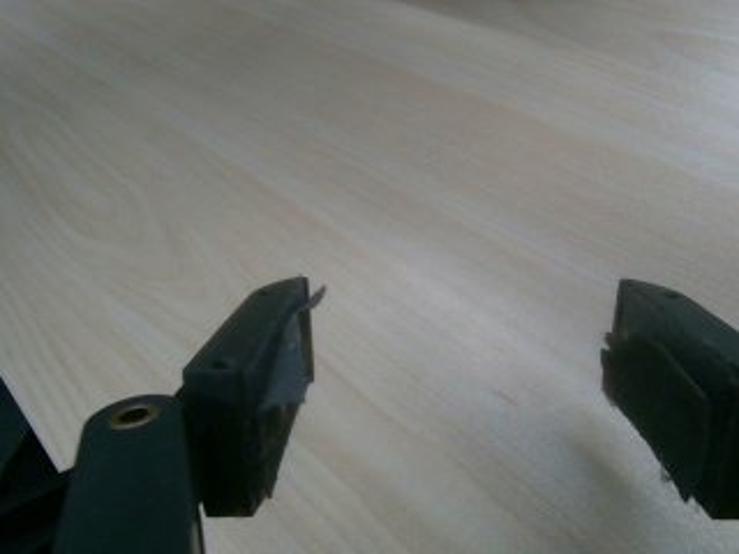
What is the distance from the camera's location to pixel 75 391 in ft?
0.555

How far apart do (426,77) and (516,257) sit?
10.1 cm

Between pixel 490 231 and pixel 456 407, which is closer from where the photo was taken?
pixel 456 407

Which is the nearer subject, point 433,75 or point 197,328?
point 197,328

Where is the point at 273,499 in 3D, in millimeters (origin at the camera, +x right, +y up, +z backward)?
(-25, -58, -134)

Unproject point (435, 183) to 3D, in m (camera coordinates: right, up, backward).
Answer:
(0.024, 0.033, -0.179)

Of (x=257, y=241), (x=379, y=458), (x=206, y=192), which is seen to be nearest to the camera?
(x=379, y=458)

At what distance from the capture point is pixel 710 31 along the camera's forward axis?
18.6cm

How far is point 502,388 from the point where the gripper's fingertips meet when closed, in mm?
36

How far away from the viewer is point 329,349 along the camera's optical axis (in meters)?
0.153

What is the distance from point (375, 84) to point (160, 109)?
0.349 feet

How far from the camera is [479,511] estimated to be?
119 millimetres

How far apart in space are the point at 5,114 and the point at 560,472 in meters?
0.318

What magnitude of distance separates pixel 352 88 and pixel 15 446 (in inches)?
9.68

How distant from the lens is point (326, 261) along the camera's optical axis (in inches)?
6.77

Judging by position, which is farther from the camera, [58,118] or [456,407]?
[58,118]

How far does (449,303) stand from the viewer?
15.1 centimetres

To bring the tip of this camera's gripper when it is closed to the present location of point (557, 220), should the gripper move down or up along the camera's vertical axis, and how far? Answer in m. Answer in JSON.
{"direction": "up", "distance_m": 0.025}

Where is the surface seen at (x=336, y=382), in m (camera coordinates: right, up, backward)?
(-0.009, -0.030, -0.147)

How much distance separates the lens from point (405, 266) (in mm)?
163

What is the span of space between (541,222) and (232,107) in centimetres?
15.3

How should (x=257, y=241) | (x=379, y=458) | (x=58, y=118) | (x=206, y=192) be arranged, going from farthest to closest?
(x=58, y=118) → (x=206, y=192) → (x=257, y=241) → (x=379, y=458)

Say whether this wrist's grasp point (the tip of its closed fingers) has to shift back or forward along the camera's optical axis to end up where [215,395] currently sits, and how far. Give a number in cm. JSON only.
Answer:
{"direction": "back", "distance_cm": 4.2}

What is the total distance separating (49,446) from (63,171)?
0.133m

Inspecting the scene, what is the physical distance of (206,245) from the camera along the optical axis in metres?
0.190

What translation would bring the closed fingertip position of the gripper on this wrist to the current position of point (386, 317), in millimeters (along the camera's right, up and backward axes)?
(-13, -6, -43)

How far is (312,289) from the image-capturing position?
167 millimetres
